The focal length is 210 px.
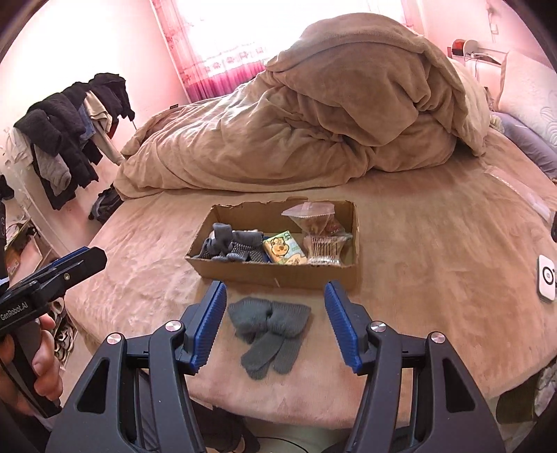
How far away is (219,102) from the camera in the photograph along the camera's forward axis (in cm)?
70.7

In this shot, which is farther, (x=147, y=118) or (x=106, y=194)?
(x=147, y=118)

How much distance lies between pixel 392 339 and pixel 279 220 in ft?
1.041

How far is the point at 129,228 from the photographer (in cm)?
56.9

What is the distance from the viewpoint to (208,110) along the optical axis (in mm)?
706

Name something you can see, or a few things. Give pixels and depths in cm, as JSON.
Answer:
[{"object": "gloves", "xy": [269, 334], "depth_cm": 24.7}, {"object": "box", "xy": [279, 274], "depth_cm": 28.0}]

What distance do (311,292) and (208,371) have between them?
0.631 feet

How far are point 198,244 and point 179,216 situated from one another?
23.9 centimetres

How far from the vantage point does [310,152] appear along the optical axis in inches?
17.84

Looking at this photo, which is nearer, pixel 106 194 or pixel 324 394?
pixel 324 394

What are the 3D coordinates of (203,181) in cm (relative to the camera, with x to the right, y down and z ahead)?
(-19.8, -12.8, 55.7)

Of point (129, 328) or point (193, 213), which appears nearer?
point (129, 328)

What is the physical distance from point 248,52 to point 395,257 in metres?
2.823

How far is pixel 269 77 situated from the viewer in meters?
0.493

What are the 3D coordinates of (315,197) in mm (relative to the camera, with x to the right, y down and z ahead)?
(86, -68, 456)

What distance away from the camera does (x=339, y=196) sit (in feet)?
1.430

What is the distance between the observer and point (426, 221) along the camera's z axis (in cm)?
32.4

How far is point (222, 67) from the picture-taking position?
214.4 cm
